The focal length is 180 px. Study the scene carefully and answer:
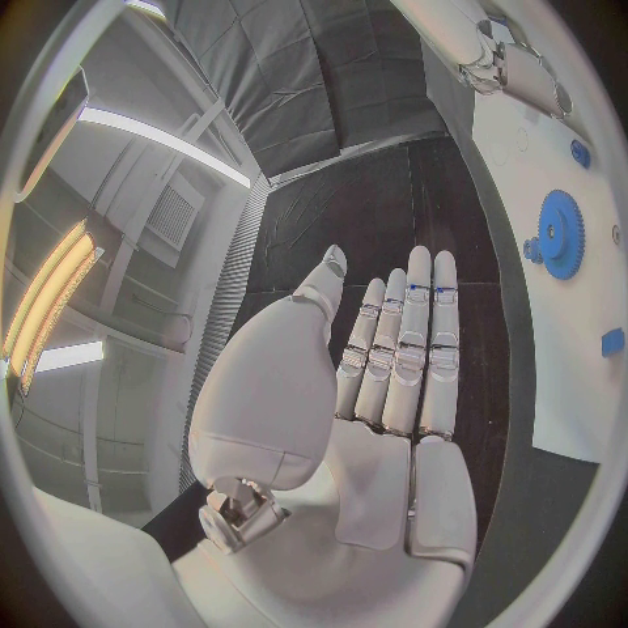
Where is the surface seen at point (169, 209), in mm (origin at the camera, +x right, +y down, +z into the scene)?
(-1568, -889, 1379)

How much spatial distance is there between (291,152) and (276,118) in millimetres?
232

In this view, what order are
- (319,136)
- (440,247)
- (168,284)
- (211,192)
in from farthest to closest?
(211,192) → (168,284) → (319,136) → (440,247)

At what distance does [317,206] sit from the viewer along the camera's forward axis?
3.334ft

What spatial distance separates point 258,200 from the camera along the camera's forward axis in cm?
147.6

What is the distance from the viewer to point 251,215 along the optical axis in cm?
144.4

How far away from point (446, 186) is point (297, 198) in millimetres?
929

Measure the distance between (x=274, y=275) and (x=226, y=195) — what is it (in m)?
1.541

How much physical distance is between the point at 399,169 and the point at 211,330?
1.534 meters

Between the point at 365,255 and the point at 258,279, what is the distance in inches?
27.31

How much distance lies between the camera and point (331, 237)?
88.5 cm

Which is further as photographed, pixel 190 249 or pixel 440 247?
pixel 190 249

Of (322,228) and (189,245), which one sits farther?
(189,245)

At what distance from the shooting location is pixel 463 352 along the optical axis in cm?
47.0

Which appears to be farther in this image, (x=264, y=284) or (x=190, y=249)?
(x=190, y=249)

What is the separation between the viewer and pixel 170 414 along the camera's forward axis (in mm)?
1077

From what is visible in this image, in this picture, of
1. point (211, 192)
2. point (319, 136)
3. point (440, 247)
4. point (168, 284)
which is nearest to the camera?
point (440, 247)

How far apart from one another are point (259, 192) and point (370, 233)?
127.8 cm

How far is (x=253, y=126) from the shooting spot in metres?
0.889

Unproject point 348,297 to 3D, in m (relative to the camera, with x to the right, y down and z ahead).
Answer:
(0.131, -0.058, 0.741)

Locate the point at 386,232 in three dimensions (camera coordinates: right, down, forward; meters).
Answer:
(0.309, -0.295, 0.729)

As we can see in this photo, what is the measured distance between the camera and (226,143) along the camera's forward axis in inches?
77.35

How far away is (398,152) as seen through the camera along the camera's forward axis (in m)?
0.822
